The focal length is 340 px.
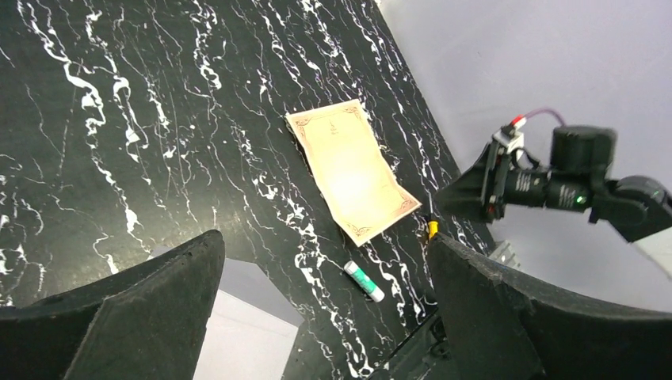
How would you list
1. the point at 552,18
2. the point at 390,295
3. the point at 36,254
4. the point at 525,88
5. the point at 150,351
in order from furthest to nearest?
1. the point at 525,88
2. the point at 552,18
3. the point at 390,295
4. the point at 36,254
5. the point at 150,351

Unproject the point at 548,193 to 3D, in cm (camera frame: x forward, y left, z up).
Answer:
(48.4, -31.2, 0.0)

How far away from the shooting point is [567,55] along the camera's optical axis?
67.3 cm

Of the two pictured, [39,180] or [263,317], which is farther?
[263,317]

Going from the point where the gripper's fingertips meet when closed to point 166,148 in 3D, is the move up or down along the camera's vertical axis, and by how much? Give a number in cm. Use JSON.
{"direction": "up", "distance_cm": 7.8}

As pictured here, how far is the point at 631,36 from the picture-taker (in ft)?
1.98

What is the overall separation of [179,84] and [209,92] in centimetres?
4.4

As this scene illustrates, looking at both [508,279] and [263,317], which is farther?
[263,317]

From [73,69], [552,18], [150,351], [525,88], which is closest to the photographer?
[150,351]

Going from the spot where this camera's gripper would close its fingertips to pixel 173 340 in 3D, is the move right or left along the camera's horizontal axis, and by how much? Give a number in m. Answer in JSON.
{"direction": "left", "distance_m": 0.043}

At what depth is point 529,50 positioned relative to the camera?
0.72m

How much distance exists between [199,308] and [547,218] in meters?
0.87

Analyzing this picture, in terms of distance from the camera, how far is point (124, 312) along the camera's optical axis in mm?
76

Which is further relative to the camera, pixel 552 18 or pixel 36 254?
pixel 552 18

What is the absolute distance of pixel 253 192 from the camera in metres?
0.51

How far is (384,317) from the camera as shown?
0.58 meters

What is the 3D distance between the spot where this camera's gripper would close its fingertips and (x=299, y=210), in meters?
0.40

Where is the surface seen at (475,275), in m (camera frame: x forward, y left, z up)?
(0.098, -0.042, -0.024)

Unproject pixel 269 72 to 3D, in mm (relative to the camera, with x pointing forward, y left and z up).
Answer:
(602, 106, 213)

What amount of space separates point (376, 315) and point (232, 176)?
32.4 centimetres

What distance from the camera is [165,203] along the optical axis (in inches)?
16.99

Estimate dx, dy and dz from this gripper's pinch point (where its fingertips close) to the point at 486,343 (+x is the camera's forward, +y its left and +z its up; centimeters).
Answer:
(-5.7, -4.5, -2.3)

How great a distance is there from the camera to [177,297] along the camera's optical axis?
0.337 ft

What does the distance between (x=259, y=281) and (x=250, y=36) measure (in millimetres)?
423

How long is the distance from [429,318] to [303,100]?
1.534ft

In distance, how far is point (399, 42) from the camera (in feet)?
2.98

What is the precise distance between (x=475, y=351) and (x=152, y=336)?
8.9 centimetres
